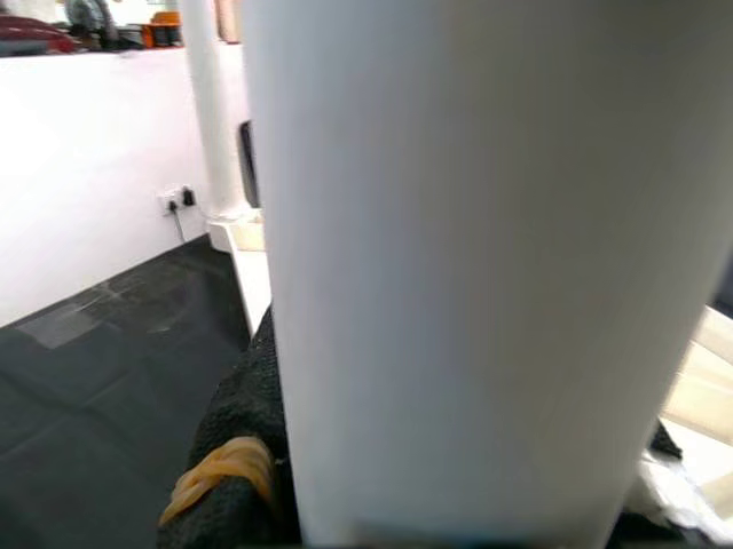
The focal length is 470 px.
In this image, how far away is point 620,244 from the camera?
0.138 ft

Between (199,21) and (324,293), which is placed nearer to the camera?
(324,293)

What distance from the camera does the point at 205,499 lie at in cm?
6.3

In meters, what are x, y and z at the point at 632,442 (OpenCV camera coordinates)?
(0.033, 0.022, 0.057)

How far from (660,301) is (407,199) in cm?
2.8

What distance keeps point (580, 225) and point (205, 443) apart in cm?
5.8

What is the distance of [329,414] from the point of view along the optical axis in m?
0.055

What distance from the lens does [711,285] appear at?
0.160 ft

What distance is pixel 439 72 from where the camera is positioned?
0.121 ft

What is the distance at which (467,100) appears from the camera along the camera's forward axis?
0.037m

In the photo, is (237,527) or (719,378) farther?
(719,378)

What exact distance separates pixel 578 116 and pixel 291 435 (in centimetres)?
5.1

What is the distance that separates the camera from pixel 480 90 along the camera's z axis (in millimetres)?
37

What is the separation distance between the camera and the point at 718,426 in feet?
0.724

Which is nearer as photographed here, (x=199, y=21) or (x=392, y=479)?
(x=392, y=479)

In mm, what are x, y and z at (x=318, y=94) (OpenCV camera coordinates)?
(-4, -15, 41)

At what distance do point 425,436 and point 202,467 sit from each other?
0.034 m
